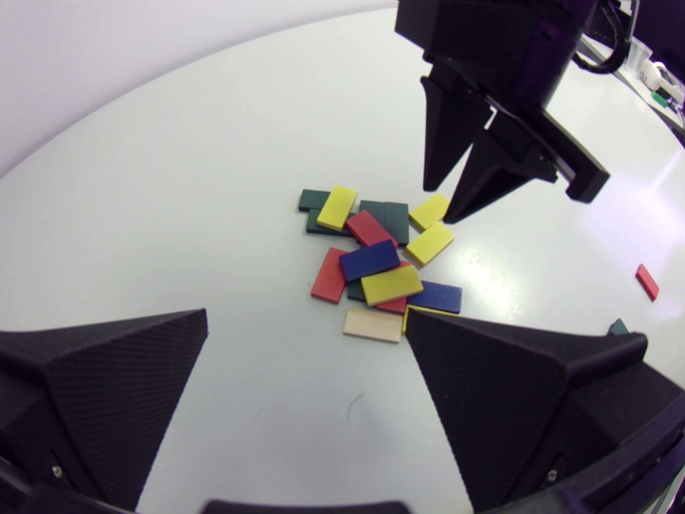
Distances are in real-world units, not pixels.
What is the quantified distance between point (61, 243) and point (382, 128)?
0.382 meters

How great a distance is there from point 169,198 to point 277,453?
0.249 m

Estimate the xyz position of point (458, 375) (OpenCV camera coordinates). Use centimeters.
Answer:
(3.3, 3.3, 8.2)

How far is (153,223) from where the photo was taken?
0.877 ft

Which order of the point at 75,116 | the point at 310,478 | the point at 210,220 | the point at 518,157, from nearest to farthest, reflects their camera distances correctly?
the point at 518,157 → the point at 310,478 → the point at 210,220 → the point at 75,116

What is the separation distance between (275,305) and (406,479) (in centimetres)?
15.6

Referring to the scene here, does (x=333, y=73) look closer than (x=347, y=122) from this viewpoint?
No

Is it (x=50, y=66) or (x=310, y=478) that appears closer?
(x=310, y=478)

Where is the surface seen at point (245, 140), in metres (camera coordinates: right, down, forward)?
(-0.104, -0.127, 0.327)

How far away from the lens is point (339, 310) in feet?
0.763

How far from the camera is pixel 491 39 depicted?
11.0 cm

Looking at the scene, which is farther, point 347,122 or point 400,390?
point 347,122

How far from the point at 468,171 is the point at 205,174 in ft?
0.814

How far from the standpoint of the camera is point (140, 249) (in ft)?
0.827

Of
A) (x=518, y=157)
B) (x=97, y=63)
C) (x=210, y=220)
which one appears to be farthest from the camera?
(x=97, y=63)

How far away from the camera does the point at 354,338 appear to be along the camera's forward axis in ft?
0.731

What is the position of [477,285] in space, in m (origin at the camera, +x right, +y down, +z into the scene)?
(0.109, 0.024, 0.245)

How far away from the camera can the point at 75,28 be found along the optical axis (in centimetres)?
26.7

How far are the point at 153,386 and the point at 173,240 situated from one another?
220 mm

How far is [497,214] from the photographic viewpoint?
0.929ft

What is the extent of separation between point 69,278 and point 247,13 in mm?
530

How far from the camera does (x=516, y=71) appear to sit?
127 mm

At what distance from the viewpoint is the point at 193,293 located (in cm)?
23.4
